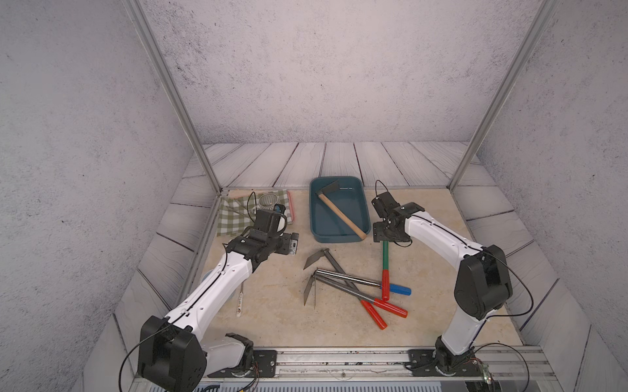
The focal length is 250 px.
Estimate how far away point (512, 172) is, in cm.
88.2
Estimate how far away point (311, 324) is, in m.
0.825
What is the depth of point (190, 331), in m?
0.410
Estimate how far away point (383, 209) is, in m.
0.740
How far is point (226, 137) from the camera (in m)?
1.053
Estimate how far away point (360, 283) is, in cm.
89.3
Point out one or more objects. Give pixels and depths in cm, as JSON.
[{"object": "blue handle metal hoe", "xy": [399, 289], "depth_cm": 86.7}]
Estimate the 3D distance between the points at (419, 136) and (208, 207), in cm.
102.5
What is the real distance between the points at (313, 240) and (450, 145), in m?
0.733
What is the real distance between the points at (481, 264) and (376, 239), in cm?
33.9
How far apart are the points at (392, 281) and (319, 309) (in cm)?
29.4
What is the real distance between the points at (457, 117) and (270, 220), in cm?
85.9
